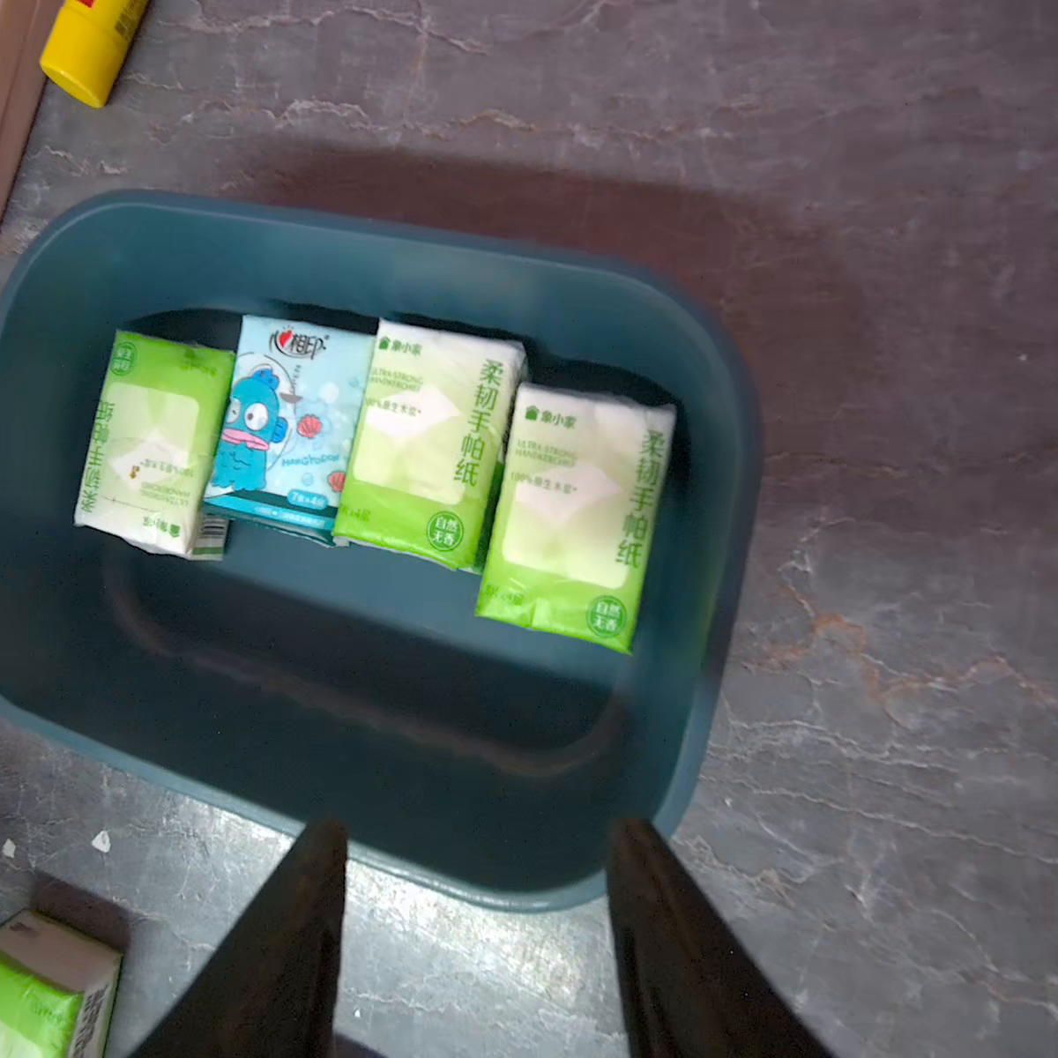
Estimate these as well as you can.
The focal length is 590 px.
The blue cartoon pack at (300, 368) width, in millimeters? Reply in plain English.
The width of the blue cartoon pack at (300, 368) is 48 mm.
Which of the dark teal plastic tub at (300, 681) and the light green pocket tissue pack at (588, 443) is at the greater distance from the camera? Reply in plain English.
For the dark teal plastic tub at (300, 681) versus the light green pocket tissue pack at (588, 443), the deeper object is the dark teal plastic tub.
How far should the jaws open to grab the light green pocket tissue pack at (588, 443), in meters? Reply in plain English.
The width across the light green pocket tissue pack at (588, 443) works out to 0.050 m.
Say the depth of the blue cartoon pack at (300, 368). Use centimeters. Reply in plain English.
Looking through the camera, the blue cartoon pack at (300, 368) is about 21.3 cm away.
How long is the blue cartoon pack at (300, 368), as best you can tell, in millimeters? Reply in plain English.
Physically, the blue cartoon pack at (300, 368) is about 69 mm in length.
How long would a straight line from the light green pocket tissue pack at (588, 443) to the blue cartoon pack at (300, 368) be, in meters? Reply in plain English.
The light green pocket tissue pack at (588, 443) and the blue cartoon pack at (300, 368) sit about 0.105 m from each other.
